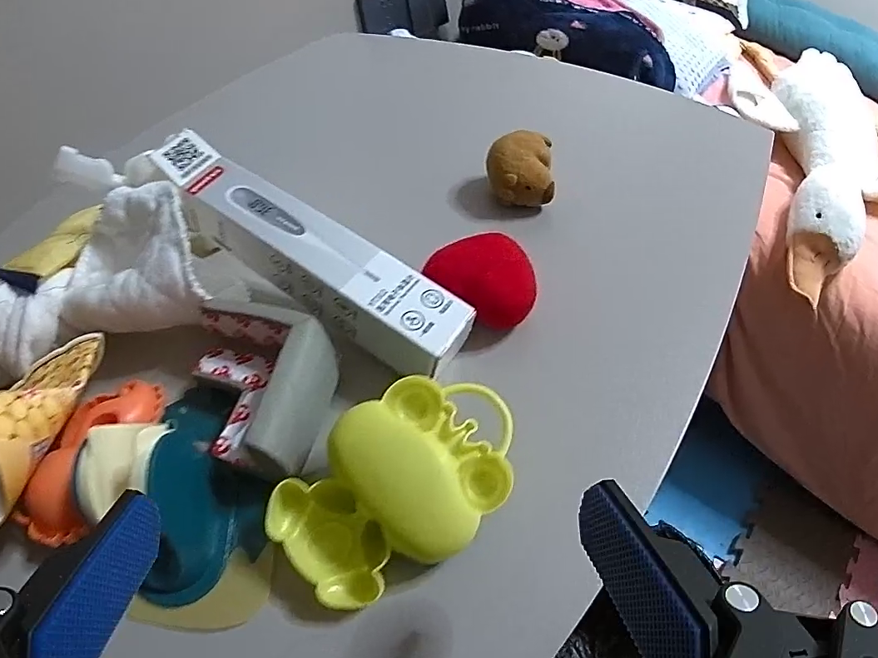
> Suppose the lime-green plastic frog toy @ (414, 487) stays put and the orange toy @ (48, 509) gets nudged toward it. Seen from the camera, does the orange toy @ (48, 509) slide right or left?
right
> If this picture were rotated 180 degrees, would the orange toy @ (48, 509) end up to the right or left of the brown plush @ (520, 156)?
right
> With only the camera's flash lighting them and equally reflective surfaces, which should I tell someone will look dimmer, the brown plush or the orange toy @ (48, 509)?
the brown plush
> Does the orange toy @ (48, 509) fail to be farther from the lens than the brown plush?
yes
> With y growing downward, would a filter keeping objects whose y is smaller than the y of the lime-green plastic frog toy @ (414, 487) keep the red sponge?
yes
